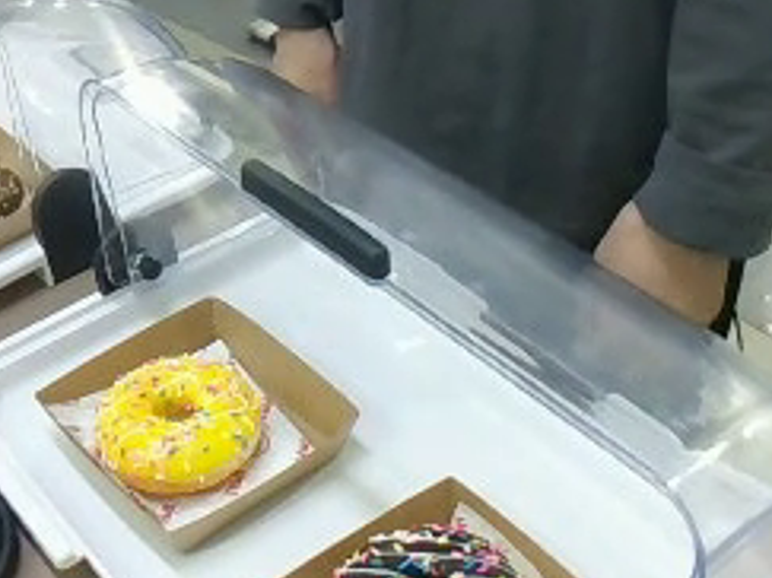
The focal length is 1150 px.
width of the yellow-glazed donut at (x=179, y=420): 3.6 inches
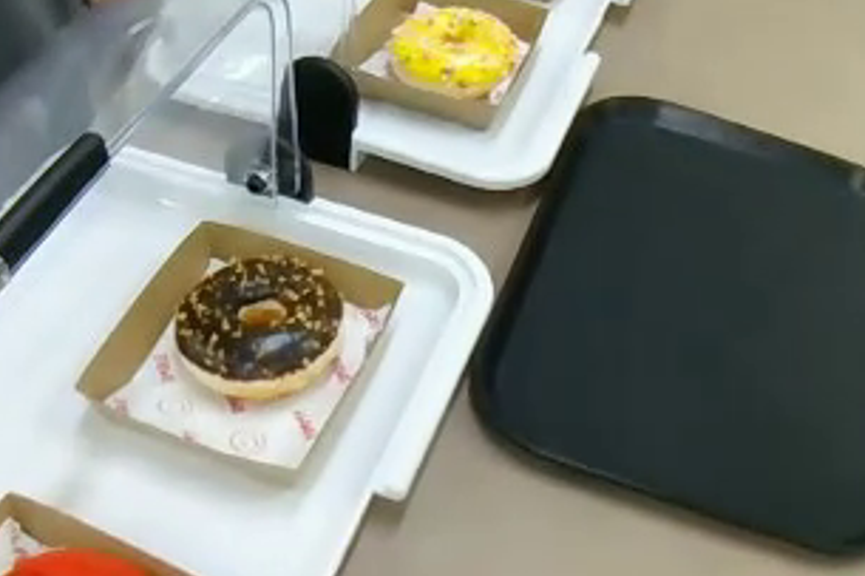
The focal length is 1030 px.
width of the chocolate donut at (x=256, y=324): 3.5 inches
